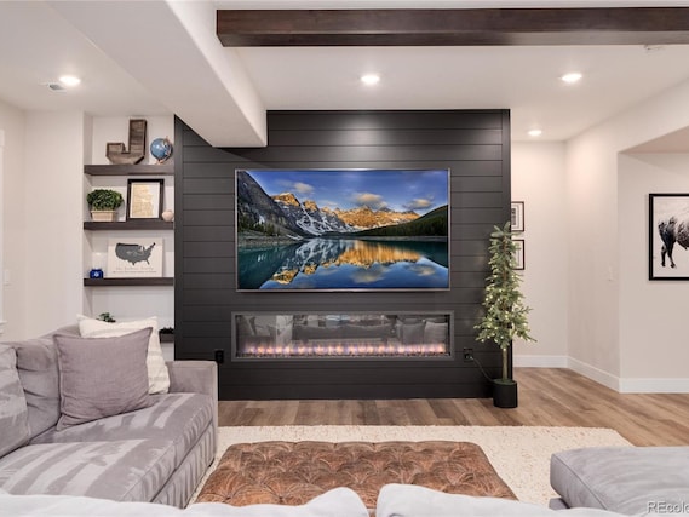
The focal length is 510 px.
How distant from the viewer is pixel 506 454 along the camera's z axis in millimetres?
3217

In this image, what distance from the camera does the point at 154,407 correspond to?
8.67 feet

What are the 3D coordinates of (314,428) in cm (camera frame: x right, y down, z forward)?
(-22, 125, 373)

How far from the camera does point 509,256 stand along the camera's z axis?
4.40 m

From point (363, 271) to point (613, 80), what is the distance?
2487 millimetres

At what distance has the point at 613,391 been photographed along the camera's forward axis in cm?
478

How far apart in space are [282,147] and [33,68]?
6.46 feet

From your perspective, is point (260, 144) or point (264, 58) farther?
point (260, 144)

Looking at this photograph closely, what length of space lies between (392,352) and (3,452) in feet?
10.6

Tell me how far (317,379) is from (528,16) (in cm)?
327

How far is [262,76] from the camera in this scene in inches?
146

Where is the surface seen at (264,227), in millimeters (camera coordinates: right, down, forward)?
(-721, -284, 4553)

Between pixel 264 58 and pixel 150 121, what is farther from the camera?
pixel 150 121

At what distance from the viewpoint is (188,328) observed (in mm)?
4564

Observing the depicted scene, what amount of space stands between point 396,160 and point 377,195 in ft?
1.22

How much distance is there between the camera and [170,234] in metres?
4.76

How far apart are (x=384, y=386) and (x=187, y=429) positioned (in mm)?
2423

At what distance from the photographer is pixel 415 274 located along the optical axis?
4579mm

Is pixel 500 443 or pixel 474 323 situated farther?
pixel 474 323

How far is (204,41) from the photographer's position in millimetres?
2434

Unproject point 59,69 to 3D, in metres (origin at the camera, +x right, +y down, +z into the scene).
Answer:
(-2.02, -1.34, 3.57)
